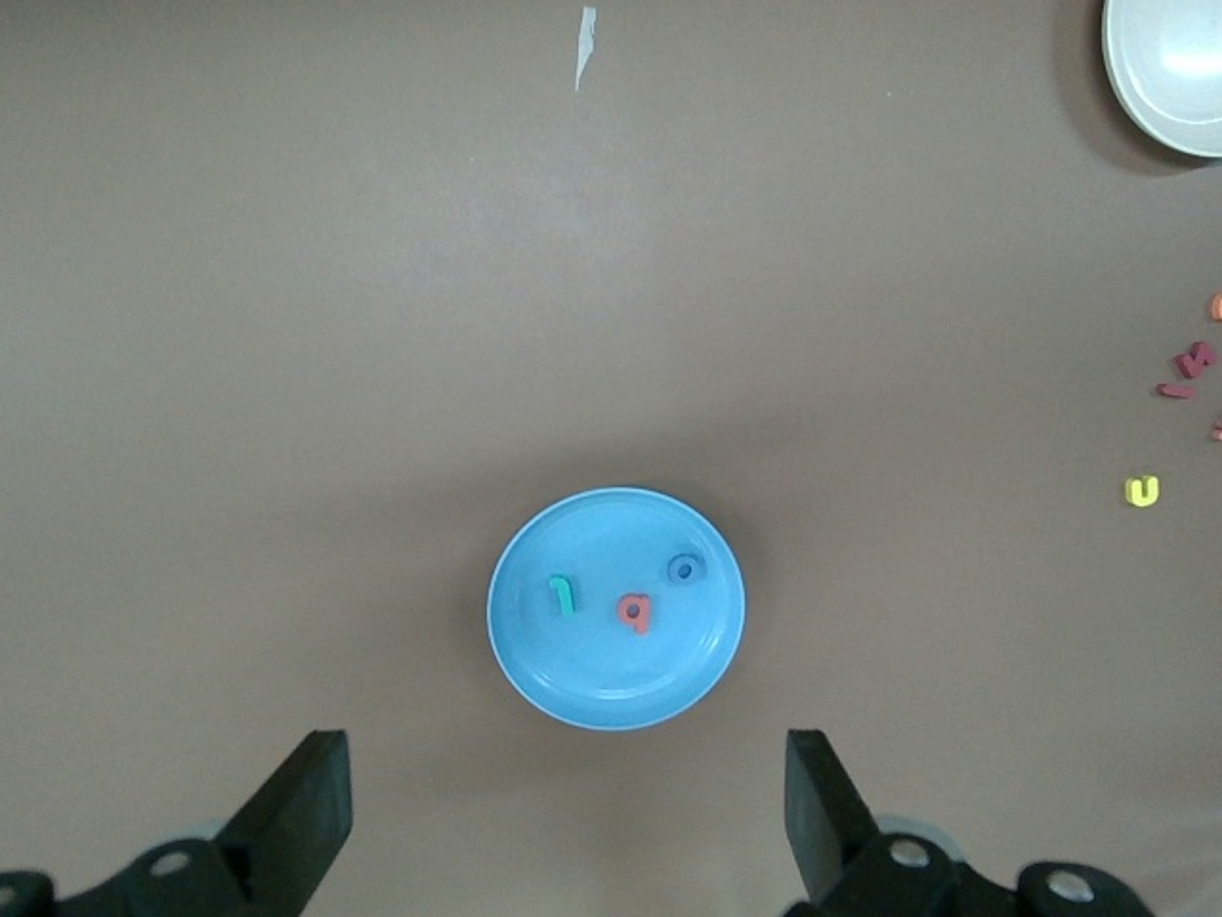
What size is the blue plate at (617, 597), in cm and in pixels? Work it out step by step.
Physical span ~ 19.6 cm
Opposite edges: (489, 608), (743, 608)
Span in pixels = 743 - 489 = 254 px
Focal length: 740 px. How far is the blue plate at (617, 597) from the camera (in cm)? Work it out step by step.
Depth = focal length * physical span / span in pixels = 740 * 19.6 / 254 = 57.1 cm
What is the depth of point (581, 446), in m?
0.57
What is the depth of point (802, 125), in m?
0.53
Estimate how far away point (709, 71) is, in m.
0.52
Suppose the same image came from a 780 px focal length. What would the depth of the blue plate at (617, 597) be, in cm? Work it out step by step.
Depth = focal length * physical span / span in pixels = 780 * 19.6 / 254 = 60.2 cm
